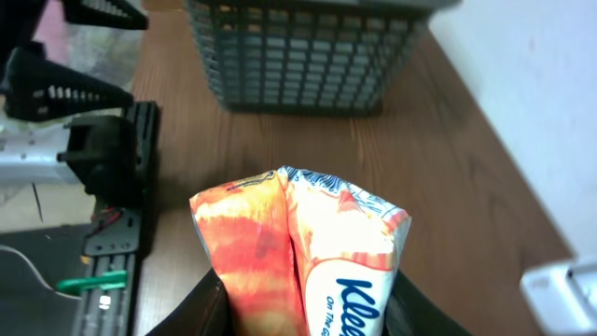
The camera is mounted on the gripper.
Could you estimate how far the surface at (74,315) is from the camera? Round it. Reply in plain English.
0.40 meters.

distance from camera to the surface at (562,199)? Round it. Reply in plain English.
Somewhere near 0.55 meters.

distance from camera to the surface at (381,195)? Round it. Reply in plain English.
The surface at (381,195) sits about 0.56 meters away.

